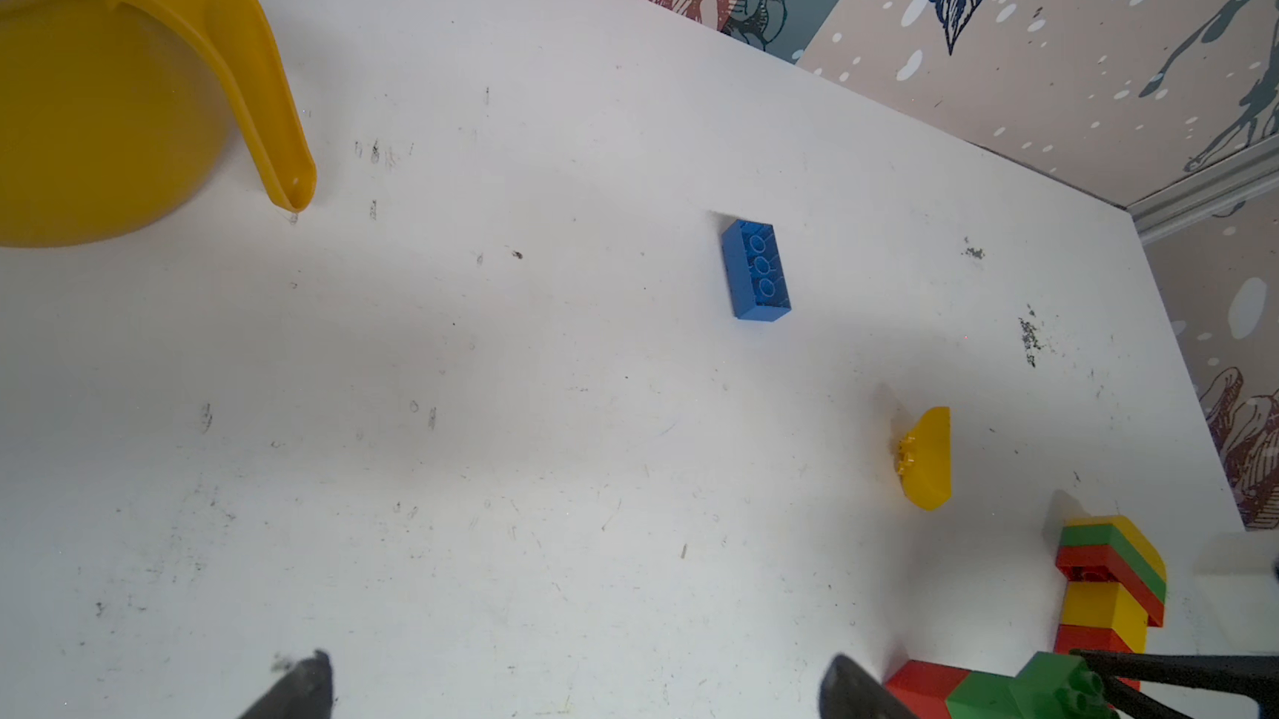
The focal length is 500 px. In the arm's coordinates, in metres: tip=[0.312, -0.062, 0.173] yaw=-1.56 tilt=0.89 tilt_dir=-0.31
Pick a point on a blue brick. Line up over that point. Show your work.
Blue brick: pixel (751, 250)
Spot straight below the gripper: (450, 631)
Gap right in the image: about 0.184 m
Gap up in the image: about 0.226 m
Image right, in the arm's axes = (cos(yaw), sin(yaw)) = (cos(-1.56), sin(-1.56)) = (0.011, -1.000)
Image up, in the arm's axes = (-sin(yaw), cos(yaw)) = (1.000, 0.011)
Move = gap right * image right + gap up * image up = 0.184 * (0.011, -1.000) + 0.226 * (1.000, 0.011) = (0.228, -0.182) m
New position = tip + move = (0.312, -0.062) + (0.228, -0.182) = (0.540, -0.244) m
Length of the move = sqrt(0.228^2 + (-0.182)^2) = 0.292 m
Lined up before moving (within 0.02 m)? 0.292 >= 0.02, so no
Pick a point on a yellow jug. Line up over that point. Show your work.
Yellow jug: pixel (54, 78)
Spot straight below the gripper: (450, 631)
Gap right in the image: about -0.149 m
Gap up in the image: about 0.159 m
Image right, in the arm's axes = (cos(yaw), sin(yaw)) = (cos(-1.56), sin(-1.56)) = (0.011, -1.000)
Image up, in the arm's axes = (-sin(yaw), cos(yaw)) = (1.000, 0.011)
Move = gap right * image right + gap up * image up = -0.149 * (0.011, -1.000) + 0.159 * (1.000, 0.011) = (0.157, 0.151) m
New position = tip + move = (0.312, -0.062) + (0.157, 0.151) = (0.469, 0.089) m
Length of the move = sqrt(0.157^2 + 0.151^2) = 0.218 m
Lined up before moving (within 0.02 m)? 0.218 >= 0.02, so no
